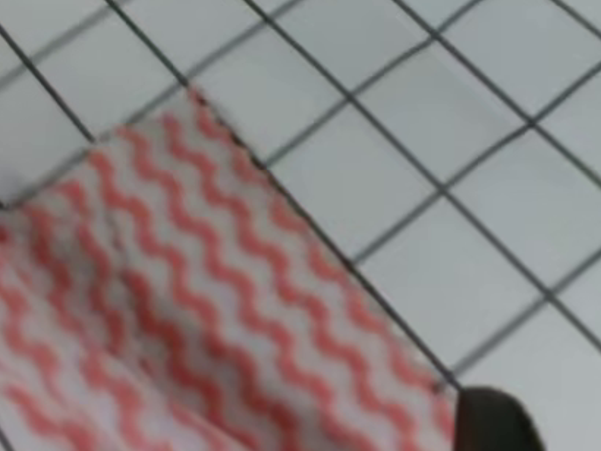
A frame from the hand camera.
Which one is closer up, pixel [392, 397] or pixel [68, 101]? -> pixel [392, 397]
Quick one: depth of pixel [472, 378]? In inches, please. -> 10.6
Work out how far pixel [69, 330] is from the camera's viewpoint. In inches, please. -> 11.4
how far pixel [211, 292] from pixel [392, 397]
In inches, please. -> 2.6
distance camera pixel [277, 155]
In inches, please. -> 11.6
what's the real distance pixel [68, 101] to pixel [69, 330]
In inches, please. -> 3.2
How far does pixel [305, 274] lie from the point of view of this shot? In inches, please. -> 11.2
